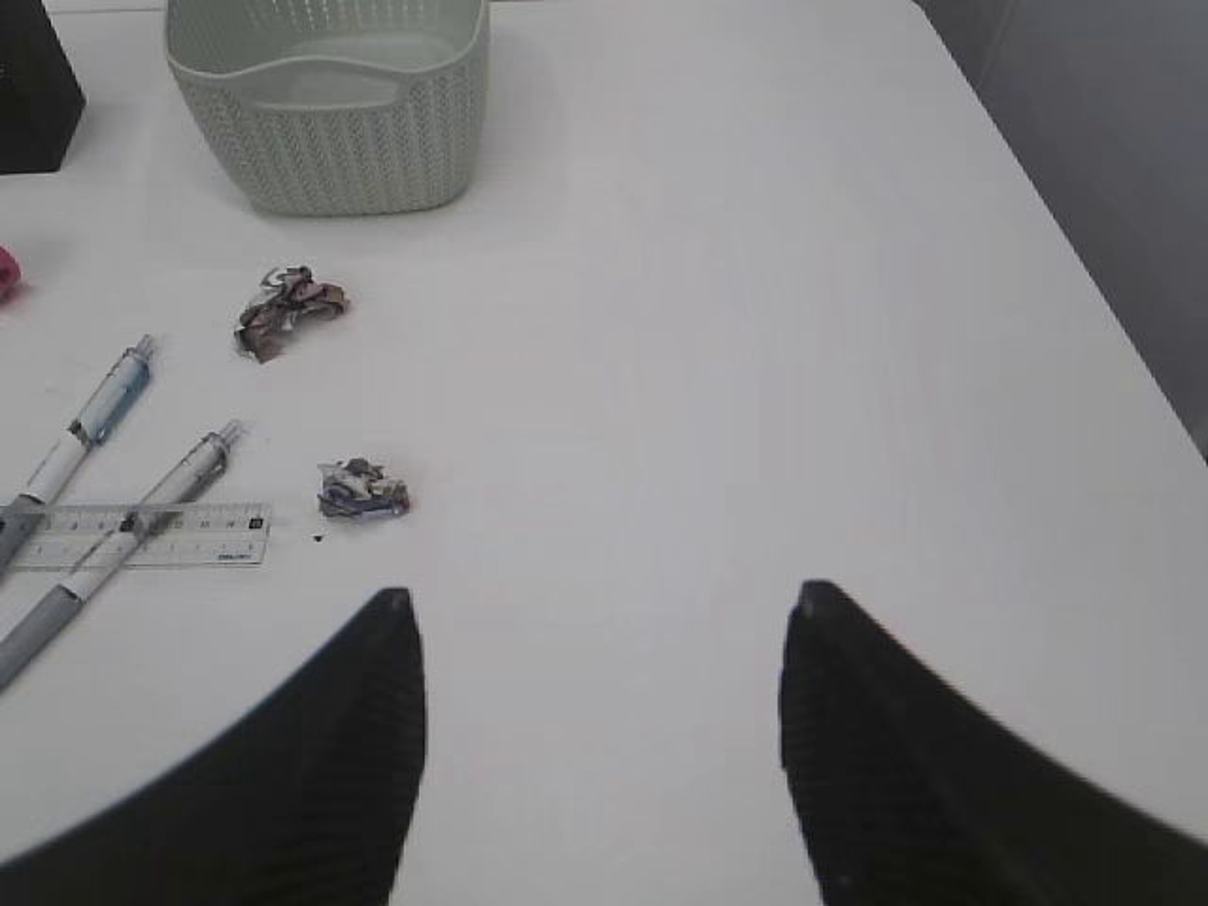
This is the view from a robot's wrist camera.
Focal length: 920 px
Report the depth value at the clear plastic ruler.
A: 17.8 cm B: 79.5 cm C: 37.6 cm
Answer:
C
